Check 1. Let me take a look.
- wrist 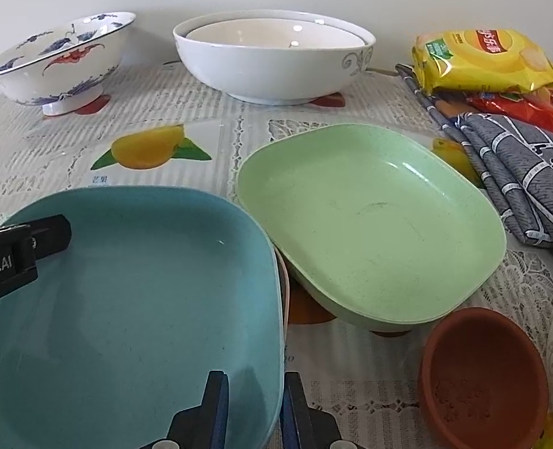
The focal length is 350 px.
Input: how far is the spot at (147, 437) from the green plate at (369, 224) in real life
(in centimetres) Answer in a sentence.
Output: The actual distance between the green plate at (369, 224) and the spot at (147, 437) is close to 16.9 cm.
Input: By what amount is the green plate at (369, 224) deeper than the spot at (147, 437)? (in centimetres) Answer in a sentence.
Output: From the viewpoint, the green plate at (369, 224) is farther than the spot at (147, 437) by approximately 10.4 cm.
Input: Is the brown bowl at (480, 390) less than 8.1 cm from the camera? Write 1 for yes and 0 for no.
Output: 0
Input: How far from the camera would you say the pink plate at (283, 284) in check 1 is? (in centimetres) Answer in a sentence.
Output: From the lens, the pink plate at (283, 284) in check 1 is about 13.5 cm away.
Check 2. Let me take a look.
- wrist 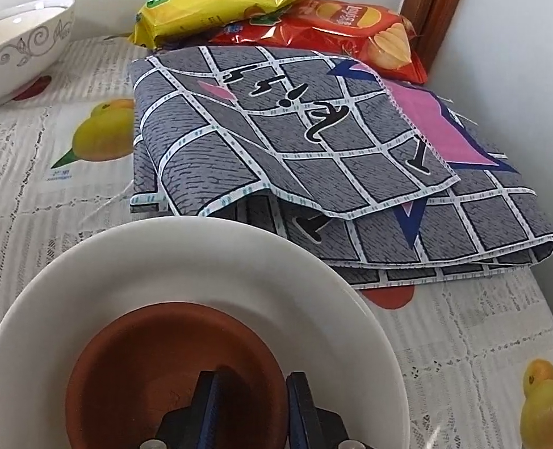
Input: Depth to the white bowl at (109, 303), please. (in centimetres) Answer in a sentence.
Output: In camera coordinates, the white bowl at (109, 303) has a depth of 10.2 cm.
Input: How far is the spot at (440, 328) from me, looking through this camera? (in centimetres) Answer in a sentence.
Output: Along the camera's viewing axis, the spot at (440, 328) is 17.0 cm out.
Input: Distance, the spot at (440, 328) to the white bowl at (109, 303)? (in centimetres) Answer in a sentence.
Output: The distance from the spot at (440, 328) to the white bowl at (109, 303) is 16.2 cm.
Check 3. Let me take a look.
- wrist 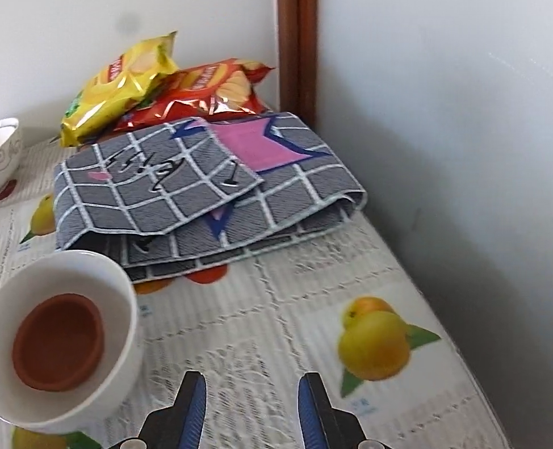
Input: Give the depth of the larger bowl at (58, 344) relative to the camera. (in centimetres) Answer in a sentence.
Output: The range from the camera to the larger bowl at (58, 344) is 18.2 cm.
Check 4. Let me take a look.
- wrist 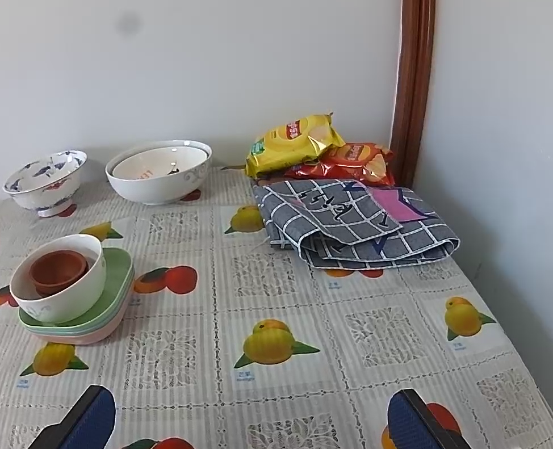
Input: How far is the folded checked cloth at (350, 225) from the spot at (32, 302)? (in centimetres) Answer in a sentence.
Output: The distance separating the folded checked cloth at (350, 225) and the spot at (32, 302) is roughly 41.6 cm.
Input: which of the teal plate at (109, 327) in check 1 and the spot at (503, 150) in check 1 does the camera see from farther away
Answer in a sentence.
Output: Seen from the camera, of the teal plate at (109, 327) in check 1 and the spot at (503, 150) in check 1 the further one is the spot at (503, 150) in check 1.
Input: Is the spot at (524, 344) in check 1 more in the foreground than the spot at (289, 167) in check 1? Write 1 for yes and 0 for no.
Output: 1
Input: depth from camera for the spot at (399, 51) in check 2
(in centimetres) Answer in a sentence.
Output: The estimated depth of the spot at (399, 51) in check 2 from the camera is 27.0 cm.
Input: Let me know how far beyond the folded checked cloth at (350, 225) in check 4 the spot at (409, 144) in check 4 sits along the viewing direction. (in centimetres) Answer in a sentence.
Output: Compared with the folded checked cloth at (350, 225) in check 4, the spot at (409, 144) in check 4 is farther from the lens by 26.8 cm.
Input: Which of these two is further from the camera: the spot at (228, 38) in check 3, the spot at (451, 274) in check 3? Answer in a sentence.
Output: Between the spot at (228, 38) in check 3 and the spot at (451, 274) in check 3, the greater distance from the camera belongs to the spot at (228, 38) in check 3.
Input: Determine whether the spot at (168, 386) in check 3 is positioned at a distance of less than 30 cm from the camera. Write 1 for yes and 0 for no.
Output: 1
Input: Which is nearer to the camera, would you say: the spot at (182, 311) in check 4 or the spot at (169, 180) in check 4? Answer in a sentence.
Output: Weighing the spot at (182, 311) in check 4 against the spot at (169, 180) in check 4 for camera distance, the nearer is the spot at (182, 311) in check 4.
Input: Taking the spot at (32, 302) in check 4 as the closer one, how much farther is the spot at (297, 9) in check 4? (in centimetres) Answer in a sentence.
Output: The front-to-back separation from the spot at (32, 302) in check 4 back to the spot at (297, 9) in check 4 is 33.4 cm.
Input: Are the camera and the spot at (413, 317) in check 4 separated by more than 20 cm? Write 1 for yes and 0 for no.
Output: 1
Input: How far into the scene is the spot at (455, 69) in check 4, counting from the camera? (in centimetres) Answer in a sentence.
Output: From where the picture was taken, the spot at (455, 69) in check 4 is about 58.5 cm away.
